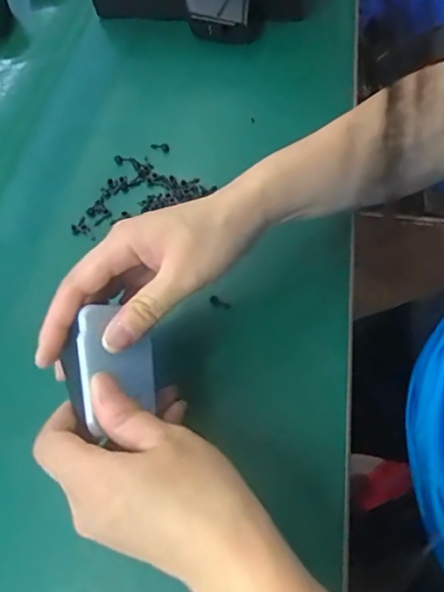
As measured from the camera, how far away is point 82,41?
566 millimetres

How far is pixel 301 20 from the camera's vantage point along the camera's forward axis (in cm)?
53.0

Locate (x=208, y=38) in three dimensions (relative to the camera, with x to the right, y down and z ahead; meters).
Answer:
(-0.012, -0.276, 0.518)

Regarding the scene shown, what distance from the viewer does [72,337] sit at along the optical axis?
0.29m

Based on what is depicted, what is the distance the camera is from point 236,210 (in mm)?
289

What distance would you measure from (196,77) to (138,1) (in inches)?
4.17

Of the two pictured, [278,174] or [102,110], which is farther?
[102,110]

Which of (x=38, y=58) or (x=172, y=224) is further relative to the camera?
(x=38, y=58)

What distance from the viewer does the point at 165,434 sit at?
252mm

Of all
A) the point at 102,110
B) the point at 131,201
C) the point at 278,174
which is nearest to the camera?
the point at 278,174

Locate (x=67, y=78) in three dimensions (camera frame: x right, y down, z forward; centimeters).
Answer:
(-15.8, -23.1, 53.7)

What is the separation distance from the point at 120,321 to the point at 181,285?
38 millimetres

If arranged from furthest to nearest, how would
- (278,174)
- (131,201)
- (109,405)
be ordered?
(131,201), (278,174), (109,405)

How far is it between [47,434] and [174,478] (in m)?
0.07

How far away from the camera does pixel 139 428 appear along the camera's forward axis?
26.0 cm

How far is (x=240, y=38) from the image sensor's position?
0.52 meters

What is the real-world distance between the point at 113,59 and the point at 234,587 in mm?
512

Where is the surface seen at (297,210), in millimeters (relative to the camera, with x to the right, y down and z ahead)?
(50, -56, 317)

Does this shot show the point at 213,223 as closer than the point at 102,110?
Yes

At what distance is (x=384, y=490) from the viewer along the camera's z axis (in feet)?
1.70

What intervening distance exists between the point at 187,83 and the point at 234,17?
8.2 centimetres

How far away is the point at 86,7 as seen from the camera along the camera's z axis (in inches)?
22.95

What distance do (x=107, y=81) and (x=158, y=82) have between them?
0.179 feet
